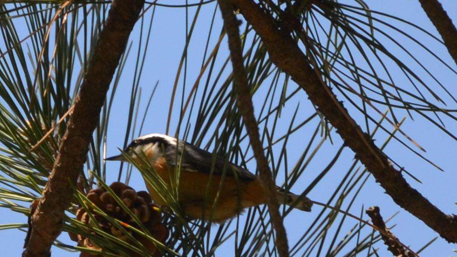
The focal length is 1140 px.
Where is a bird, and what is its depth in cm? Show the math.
Pixel: (199, 179)
Edges: (108, 157), (310, 209)
Size in pixels = sqrt((310 - 108)**2 + (209 - 157)**2) = 209 px
Physical size ~ 12.1 cm
Depth = focal length * physical size / size in pixels = 1140 * 12.1 / 209 = 66.0 cm
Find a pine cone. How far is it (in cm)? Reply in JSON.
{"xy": [119, 229], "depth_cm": 54.8}
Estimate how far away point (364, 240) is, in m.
0.556
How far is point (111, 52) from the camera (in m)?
0.479
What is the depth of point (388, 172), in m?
0.502
